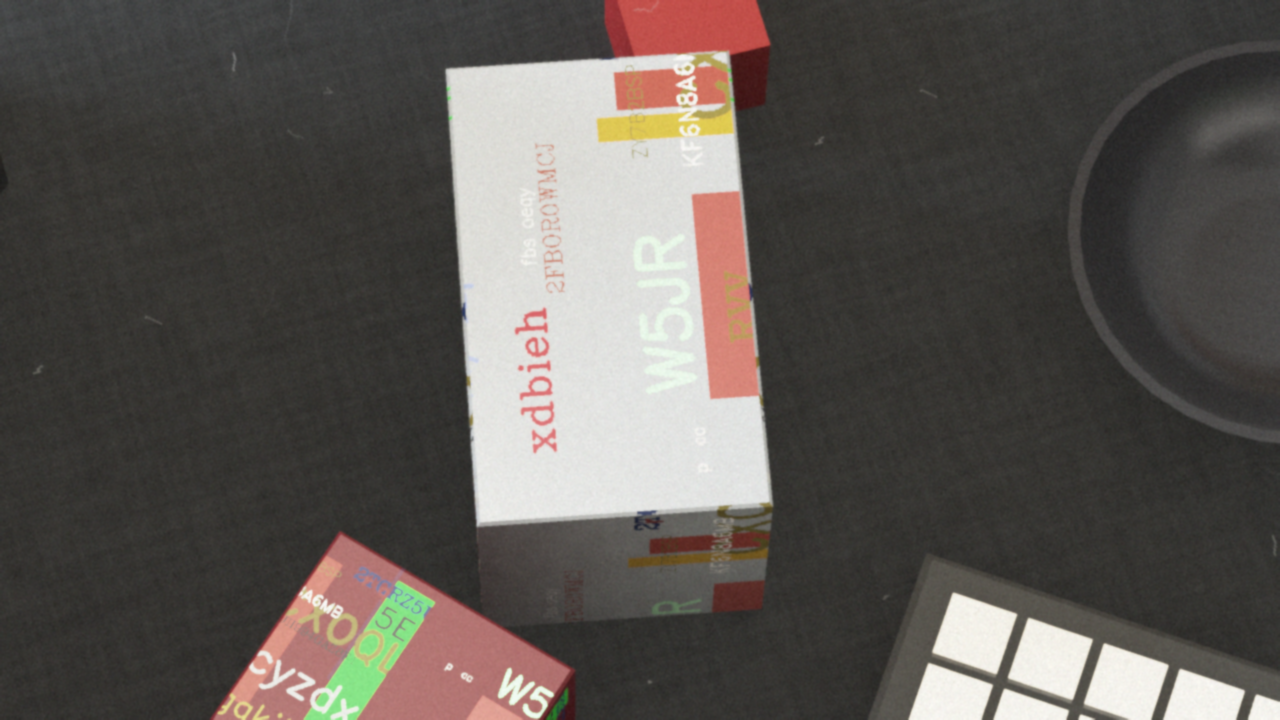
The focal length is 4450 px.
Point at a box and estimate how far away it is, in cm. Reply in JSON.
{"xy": [609, 339], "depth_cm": 103.6}
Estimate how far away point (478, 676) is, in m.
0.980
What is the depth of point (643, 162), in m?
1.054
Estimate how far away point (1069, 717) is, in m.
1.061
